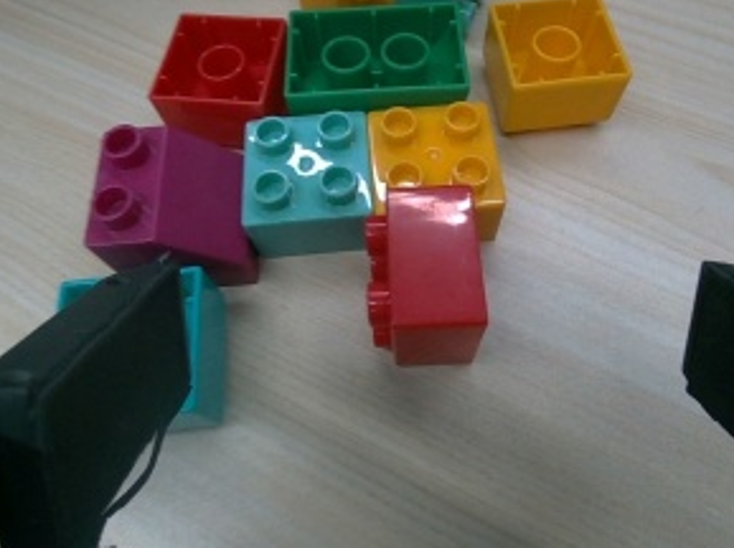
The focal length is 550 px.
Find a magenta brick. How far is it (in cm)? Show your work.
Pixel: (161, 199)
Edge pixels: (95, 192), (238, 212)
Span in pixels = √((238 - 95)² + (212 - 192)²) = 144 px
True span ≈ 3.2 cm
Depth = focal length · true span / span in pixels = 550 · 3.2 / 144 = 12.2 cm
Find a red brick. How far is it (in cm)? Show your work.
Pixel: (427, 275)
Edge pixels: (373, 277), (482, 274)
Span in pixels = √((482 - 373)² + (277 - 274)²) = 109 px
True span ≈ 2.4 cm
Depth = focal length · true span / span in pixels = 550 · 2.4 / 109 = 12.1 cm
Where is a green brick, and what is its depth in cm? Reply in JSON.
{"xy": [379, 59], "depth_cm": 16.2}
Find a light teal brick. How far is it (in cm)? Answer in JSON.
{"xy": [306, 181], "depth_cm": 13.6}
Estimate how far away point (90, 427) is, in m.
0.06
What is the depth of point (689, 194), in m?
0.15
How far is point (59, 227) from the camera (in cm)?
15.6
